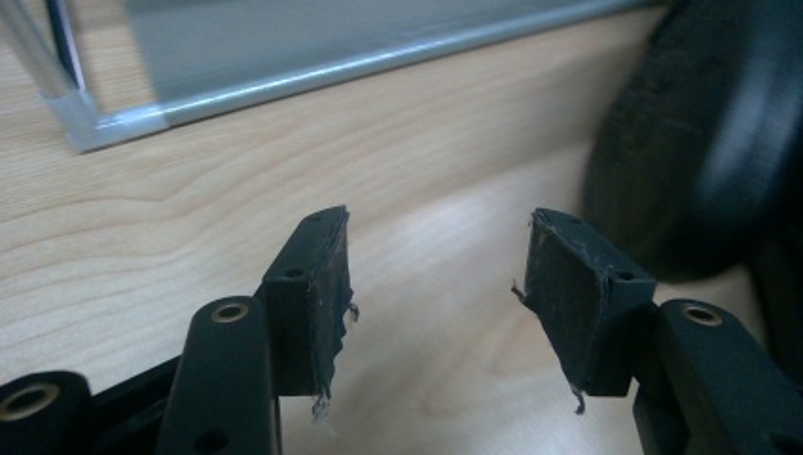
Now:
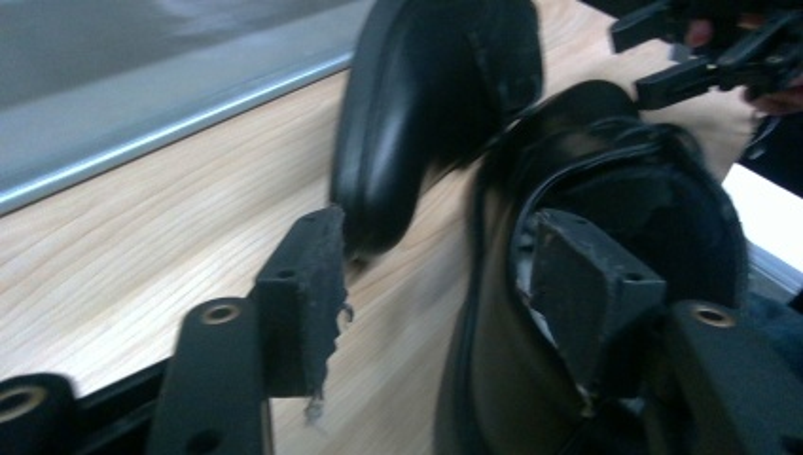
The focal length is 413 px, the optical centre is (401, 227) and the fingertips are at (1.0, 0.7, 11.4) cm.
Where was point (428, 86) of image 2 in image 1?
out of view
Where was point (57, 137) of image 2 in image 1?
[265, 41]
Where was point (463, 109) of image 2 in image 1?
out of view
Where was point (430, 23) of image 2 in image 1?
out of view
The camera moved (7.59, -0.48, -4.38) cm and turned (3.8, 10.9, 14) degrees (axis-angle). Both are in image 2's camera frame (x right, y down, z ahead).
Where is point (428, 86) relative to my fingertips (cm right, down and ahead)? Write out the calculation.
Same point in image 1: out of view, so can't triangulate
Depth by eye ≈ 19.6 cm
Right of the camera = (x - centre x) * depth / focal length = (428 - 401) * 19.6 / 413 = 1.3 cm
Down from the camera = (y - centre y) * depth / focal length = (86 - 227) * 19.6 / 413 = -6.7 cm
From the fingertips = (right, down, depth) - fingertips = (1.3, -6.7, 19.6) - (1.0, 0.7, 11.4) = (0.3, -7.4, 8.2) cm
Would closing now pinch that exact spot? no
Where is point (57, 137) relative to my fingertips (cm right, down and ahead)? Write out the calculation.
Same point in image 1: (265, 41)
Lens distortion: small
Corrected for the turn = (265, 41) rotated by (-3.8, -10.9, -14) degrees = (134, 107)
Disparity in x = 134 - 57 = 77 px
Pixels from centre = 134 - 401 = -267 px
Depth = (focal length * move right - pixels from centre * move ahead) / disparity = (413 * 7.59 - (-267) * (-4.38)) / 77 = (3134.67 - 1169.46) / 77 = 1965.21 / 77 = 25.5 cm
Right of the camera ≈ -21.5 cm
Down from the camera ≈ -5.7 cm
From the fingertips = (right, down, depth) - fingertips = (-21.5, -5.7, 25.5) - (1.0, 0.7, 11.4) = (-22.5, -6.4, 14.1) cm
Would closing now pinch that exact spot? no
